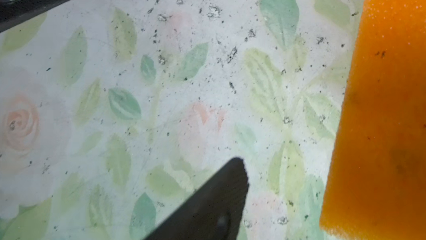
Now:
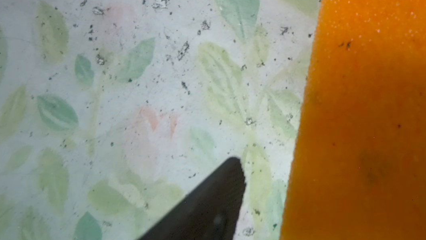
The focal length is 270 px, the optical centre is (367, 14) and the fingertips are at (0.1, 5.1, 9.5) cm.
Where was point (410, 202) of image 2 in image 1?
out of view
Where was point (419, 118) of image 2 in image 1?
out of view
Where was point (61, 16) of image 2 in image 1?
[131, 21]
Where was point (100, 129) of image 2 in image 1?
[159, 121]
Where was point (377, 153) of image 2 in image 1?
[406, 148]
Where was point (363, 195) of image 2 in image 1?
[393, 184]
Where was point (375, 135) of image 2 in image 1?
[404, 132]
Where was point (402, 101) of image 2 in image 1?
out of view
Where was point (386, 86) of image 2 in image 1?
[415, 91]
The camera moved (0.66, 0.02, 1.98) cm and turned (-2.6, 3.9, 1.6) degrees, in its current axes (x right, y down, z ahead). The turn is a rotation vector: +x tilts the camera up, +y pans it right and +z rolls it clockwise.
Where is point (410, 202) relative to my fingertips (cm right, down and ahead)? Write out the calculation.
In image 1: out of view, so can't triangulate
Depth ≈ 9.5 cm
Right of the camera ≈ 1.5 cm
Down from the camera ≈ 6.1 cm
Offset = (right, down, depth) - fingertips = (1.5, 6.1, 9.5) - (0.1, 5.1, 9.5) = (1.4, 1.0, 0.0) cm
Would the fingertips close on that exact spot? yes
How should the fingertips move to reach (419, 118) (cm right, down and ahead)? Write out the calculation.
In image 1: out of view, so can't triangulate
Depth ≈ 9.7 cm
Right of the camera ≈ 1.9 cm
Down from the camera ≈ 3.5 cm
Offset = (right, down, depth) - fingertips = (1.9, 3.5, 9.7) - (0.1, 5.1, 9.5) = (1.8, -1.6, 0.2) cm
Would the fingertips close on that exact spot? maybe
